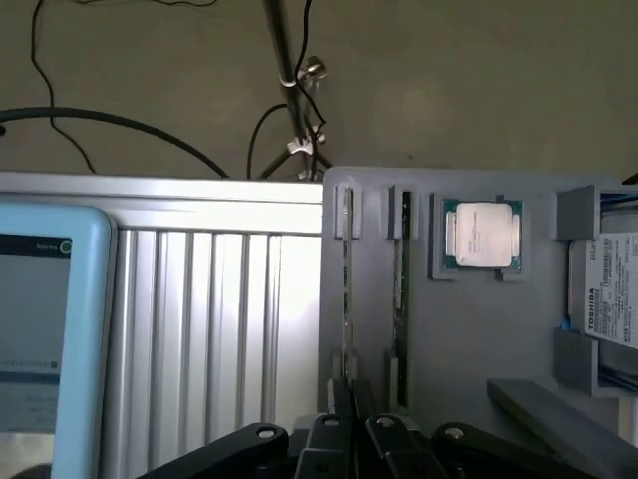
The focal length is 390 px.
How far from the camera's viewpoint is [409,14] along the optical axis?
3.710 ft

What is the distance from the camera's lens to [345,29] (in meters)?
1.127

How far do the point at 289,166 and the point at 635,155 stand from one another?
99.9 cm

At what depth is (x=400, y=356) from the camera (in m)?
0.254

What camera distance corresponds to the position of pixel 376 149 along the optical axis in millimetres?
1122

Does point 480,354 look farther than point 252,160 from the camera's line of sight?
No

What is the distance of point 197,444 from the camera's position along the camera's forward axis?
27.2cm

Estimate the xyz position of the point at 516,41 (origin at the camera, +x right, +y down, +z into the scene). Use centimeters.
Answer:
(58.0, -59.1, 113.3)

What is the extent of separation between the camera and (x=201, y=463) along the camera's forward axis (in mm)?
85

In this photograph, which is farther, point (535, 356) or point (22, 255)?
point (535, 356)

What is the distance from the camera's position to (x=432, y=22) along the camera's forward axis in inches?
44.54

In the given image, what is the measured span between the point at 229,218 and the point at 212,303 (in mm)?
62

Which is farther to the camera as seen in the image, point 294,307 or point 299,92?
point 299,92

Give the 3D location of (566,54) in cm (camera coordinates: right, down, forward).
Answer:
(72.6, -55.4, 113.3)

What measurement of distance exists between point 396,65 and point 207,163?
852 millimetres

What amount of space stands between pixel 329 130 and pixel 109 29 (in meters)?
0.699

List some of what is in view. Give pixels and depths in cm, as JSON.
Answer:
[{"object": "tablet screen", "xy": [44, 330], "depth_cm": 24.5}, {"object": "hard drive", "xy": [609, 288], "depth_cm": 22.4}, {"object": "processor chip", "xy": [483, 235], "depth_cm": 25.6}, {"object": "ribbed metal table", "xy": [220, 330], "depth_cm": 27.6}, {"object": "grey holder tray", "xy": [469, 338], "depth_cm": 26.8}]

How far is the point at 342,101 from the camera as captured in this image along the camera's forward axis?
1.123 metres
